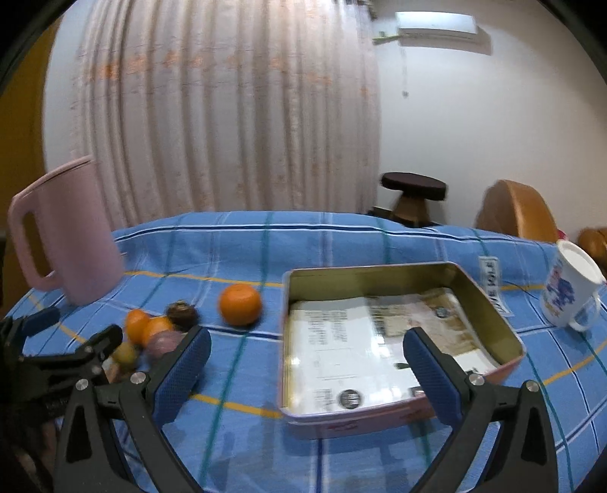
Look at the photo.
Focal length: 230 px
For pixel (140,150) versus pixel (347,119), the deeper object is pixel (347,119).
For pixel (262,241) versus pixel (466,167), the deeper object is pixel (466,167).
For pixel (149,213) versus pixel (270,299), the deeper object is pixel (149,213).
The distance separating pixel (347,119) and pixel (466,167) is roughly 124 centimetres.
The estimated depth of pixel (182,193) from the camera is 88 centimetres.
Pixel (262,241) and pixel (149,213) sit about 80 centimetres from each other.
